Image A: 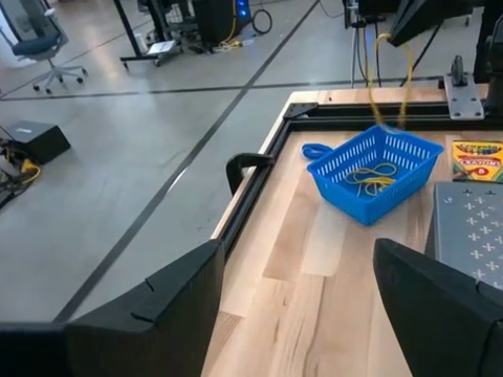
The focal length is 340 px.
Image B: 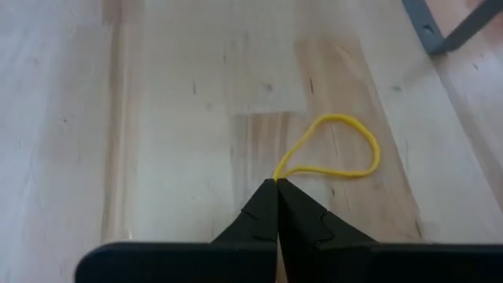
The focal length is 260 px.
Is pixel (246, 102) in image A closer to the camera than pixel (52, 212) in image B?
No
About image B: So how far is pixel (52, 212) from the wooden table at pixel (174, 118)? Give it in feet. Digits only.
0.2
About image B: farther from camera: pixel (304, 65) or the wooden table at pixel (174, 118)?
pixel (304, 65)
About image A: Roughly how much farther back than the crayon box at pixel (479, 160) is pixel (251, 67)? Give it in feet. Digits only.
9.8
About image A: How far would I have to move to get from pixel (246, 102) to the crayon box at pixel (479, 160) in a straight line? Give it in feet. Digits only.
8.2
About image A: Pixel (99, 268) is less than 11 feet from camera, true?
Yes
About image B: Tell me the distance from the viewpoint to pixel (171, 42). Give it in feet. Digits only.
0.5
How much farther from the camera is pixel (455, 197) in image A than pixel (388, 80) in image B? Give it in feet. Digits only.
0.3
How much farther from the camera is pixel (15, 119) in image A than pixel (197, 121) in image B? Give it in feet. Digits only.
11.6
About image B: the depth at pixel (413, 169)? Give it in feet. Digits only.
0.4
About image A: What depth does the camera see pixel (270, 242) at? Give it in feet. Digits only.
1.5
